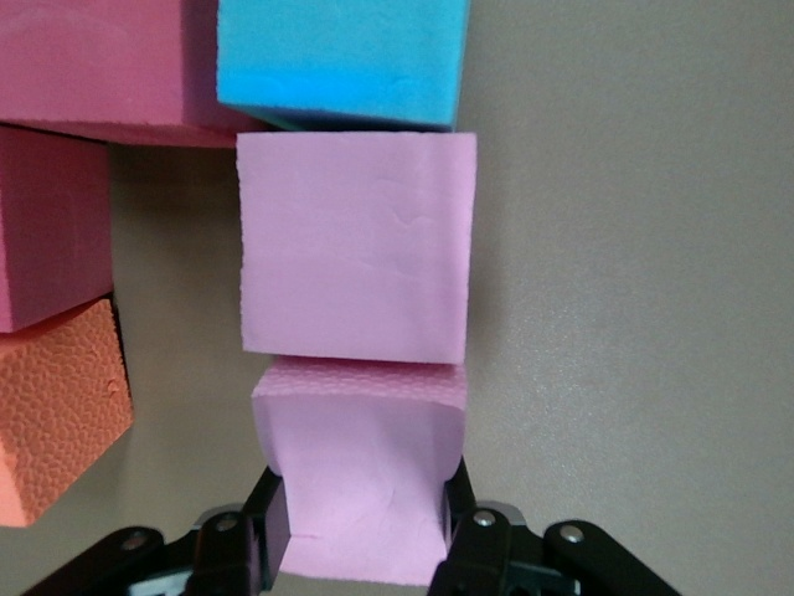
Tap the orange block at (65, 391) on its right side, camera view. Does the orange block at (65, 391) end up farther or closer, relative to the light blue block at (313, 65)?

farther

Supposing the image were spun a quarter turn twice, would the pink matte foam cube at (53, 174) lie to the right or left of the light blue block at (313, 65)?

right

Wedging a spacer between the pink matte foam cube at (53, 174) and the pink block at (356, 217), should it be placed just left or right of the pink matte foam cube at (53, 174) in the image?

right

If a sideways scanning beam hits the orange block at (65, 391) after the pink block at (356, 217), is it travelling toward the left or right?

left

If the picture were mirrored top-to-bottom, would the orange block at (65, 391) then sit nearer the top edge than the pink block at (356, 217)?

yes

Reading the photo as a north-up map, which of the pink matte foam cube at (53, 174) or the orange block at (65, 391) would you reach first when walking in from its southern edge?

the orange block

